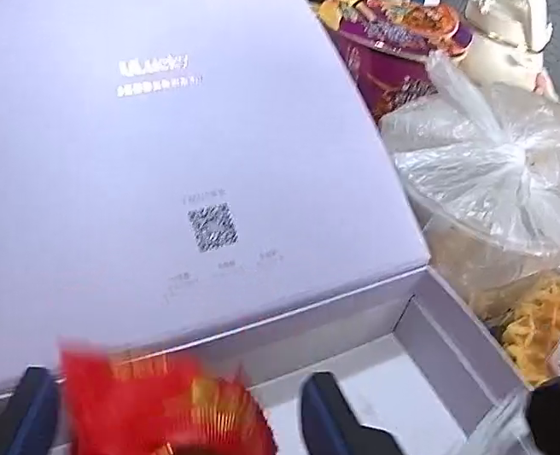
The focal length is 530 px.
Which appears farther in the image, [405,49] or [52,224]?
[405,49]

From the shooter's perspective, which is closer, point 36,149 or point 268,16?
point 36,149

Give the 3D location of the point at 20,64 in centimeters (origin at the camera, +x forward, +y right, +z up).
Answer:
(22.1, -12.2, 8.1)

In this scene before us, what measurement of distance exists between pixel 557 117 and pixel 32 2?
0.32m

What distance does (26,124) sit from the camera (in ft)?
0.69

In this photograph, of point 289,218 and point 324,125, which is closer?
point 289,218

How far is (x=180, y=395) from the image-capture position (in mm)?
94

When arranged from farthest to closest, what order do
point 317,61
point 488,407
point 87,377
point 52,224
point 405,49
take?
point 405,49 > point 317,61 > point 488,407 > point 52,224 > point 87,377

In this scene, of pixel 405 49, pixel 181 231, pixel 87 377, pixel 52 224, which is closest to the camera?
pixel 87 377

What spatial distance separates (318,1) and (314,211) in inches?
21.02

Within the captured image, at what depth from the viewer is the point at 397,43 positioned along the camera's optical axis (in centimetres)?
39.1

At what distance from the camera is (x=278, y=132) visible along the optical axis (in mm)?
259

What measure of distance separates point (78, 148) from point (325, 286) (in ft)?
0.42

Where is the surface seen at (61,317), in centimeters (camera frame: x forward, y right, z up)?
(19.0, -8.5, -3.5)

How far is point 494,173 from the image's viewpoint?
0.905 ft

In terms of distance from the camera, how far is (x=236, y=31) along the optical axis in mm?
275

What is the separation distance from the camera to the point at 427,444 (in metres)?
0.25

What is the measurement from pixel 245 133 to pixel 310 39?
0.274 ft

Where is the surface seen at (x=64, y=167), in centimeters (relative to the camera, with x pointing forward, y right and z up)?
(21.2, -9.2, 2.6)

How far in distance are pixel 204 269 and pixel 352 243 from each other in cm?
7.5

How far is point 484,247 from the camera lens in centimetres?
25.8

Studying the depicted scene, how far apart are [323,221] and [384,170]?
0.170 ft

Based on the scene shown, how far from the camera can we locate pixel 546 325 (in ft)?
0.87
